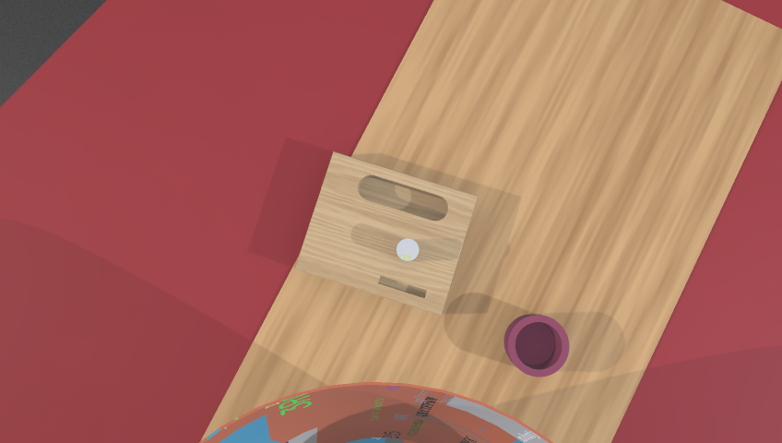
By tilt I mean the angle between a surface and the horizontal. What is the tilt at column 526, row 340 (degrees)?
Approx. 0 degrees.
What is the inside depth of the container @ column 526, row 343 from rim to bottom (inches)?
Approx. 0.5 inches.
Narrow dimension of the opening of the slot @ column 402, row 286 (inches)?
Approx. 0.2 inches.
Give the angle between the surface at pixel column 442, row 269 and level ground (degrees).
Approx. 0 degrees.
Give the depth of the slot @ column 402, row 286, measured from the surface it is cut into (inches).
Approx. 0.2 inches.
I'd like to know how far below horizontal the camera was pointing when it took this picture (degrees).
Approx. 85 degrees.
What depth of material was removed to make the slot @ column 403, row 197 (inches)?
Approx. 0.4 inches.
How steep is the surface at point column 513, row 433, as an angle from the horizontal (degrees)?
Approx. 66 degrees.
